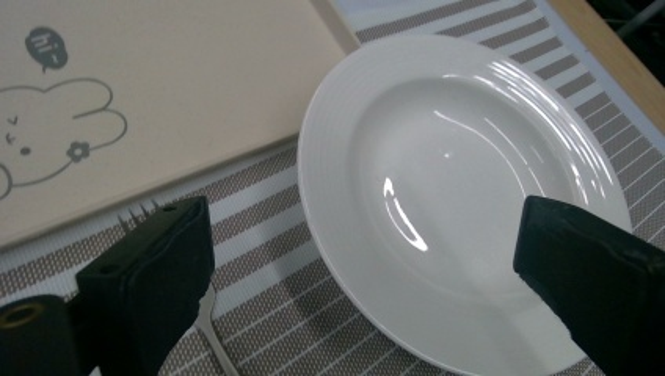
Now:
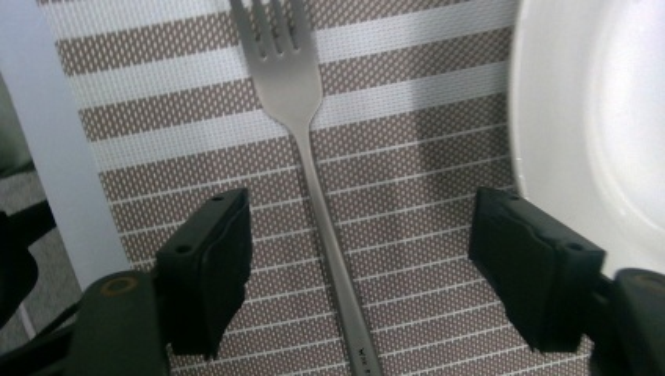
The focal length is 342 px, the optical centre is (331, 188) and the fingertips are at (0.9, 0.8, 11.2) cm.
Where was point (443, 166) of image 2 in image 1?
[311, 313]
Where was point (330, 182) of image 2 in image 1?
[238, 354]
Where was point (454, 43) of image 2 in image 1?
[286, 234]
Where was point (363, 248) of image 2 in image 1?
out of view
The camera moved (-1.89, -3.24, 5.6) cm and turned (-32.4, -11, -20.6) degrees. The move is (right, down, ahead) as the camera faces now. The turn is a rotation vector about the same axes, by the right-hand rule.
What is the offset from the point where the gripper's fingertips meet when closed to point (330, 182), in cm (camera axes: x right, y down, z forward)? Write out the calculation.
Match in image 1: (238, 354)
Lens distortion: small
With the camera's turn undone = (238, 354) rotated by (32.4, 11, 20.6) degrees = (297, 123)
Shift in y = 123 - 182 = -59 px
Pixels from centre = 123 - 188 = -65 px
Depth = (focal length × move down - pixels from centre × move ahead) / shift = (342 × (-3.24) - (-65) × 5.6) / (-59) = (-1108.08 - (-364)) / (-59) = -744.08 / (-59) = 12.6 cm
Right of the camera = (x - centre x) × depth / focal length = (330 - 331) × 12.6 / 342 = 0.0 cm
Down from the camera = (y - centre y) × depth / focal length = (182 - 188) × 12.6 / 342 = -0.2 cm
Offset = (right, down, depth) - fingertips = (0.0, -0.2, 12.6) - (0.9, 0.8, 11.2) = (-0.9, -1.0, 1.4) cm
If I closed now, would that point be between the fingertips? no
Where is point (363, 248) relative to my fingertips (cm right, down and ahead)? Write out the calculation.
Match in image 1: out of view, so can't triangulate
Depth by eye ≈ 14.0 cm
Right of the camera = (x - centre x) × depth / focal length = (363 - 331) × 14.0 / 342 = 1.3 cm
Down from the camera = (y - centre y) × depth / focal length = (248 - 188) × 14.0 / 342 = 2.5 cm
Offset = (right, down, depth) - fingertips = (1.3, 2.5, 14.0) - (0.9, 0.8, 11.2) = (0.4, 1.7, 2.8) cm
If I closed now, would that point be between the fingertips? no
